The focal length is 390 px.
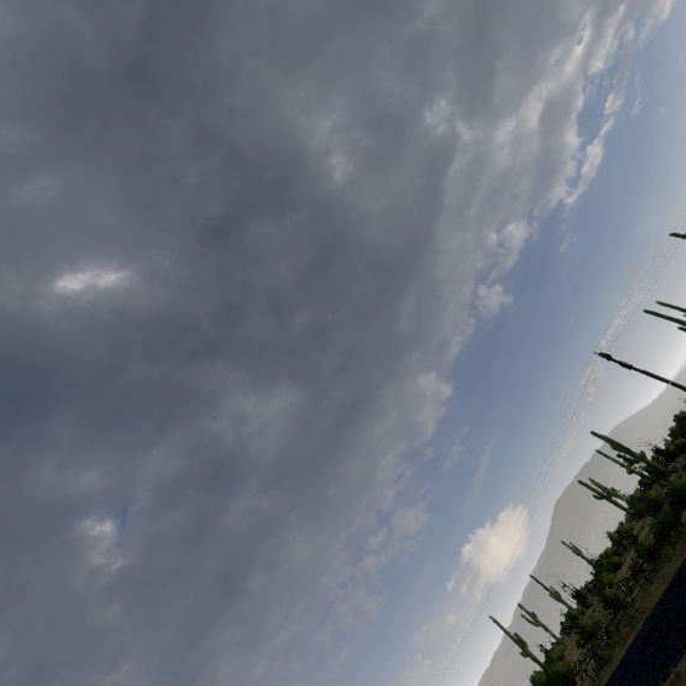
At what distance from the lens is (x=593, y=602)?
160ft

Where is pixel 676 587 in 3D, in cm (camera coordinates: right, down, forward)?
(1572, 1140, 1848)

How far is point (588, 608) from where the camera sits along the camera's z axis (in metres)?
52.4

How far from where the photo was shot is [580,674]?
29190mm

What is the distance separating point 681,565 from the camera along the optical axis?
19.8 m

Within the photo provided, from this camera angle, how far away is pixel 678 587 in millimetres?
18293

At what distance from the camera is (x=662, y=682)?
13.9 m

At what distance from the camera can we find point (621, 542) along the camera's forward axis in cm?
5301

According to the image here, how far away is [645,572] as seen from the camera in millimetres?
28963

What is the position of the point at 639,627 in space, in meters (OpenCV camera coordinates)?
(16.16, 15.39, 21.50)

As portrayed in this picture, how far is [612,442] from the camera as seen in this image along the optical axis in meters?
46.3
